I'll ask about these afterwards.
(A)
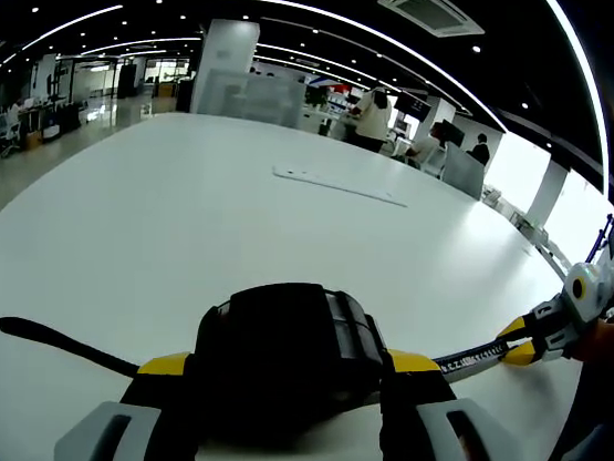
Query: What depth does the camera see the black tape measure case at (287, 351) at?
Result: 6.4 centimetres.
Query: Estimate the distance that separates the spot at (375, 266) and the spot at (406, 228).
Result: 16.2 centimetres.
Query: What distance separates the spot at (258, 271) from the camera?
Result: 20.3 centimetres.
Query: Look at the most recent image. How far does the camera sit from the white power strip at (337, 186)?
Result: 44.9 centimetres.
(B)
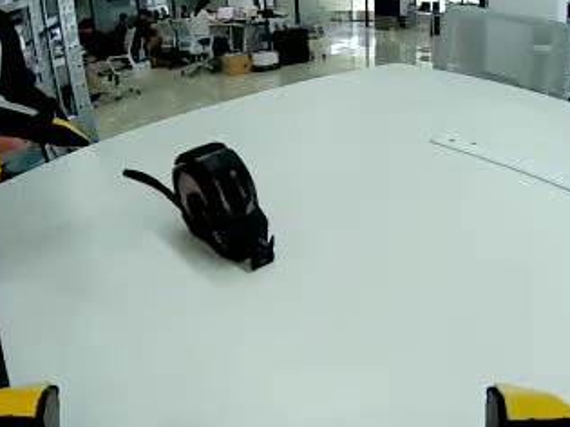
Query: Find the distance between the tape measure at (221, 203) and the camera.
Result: 29.7 centimetres.
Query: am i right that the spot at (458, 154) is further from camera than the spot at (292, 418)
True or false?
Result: True.
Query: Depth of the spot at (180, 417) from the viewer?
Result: 19.0 centimetres.
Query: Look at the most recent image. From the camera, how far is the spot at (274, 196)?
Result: 40.9 centimetres.
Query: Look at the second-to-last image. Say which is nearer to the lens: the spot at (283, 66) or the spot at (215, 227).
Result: The spot at (215, 227).
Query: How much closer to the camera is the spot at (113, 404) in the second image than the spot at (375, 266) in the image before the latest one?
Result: 6.6 centimetres.
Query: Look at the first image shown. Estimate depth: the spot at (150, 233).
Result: 19.7 centimetres.
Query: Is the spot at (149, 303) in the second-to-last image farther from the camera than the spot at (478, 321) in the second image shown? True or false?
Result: False.
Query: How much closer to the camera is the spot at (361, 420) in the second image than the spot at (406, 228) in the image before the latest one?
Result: 20.2 centimetres.
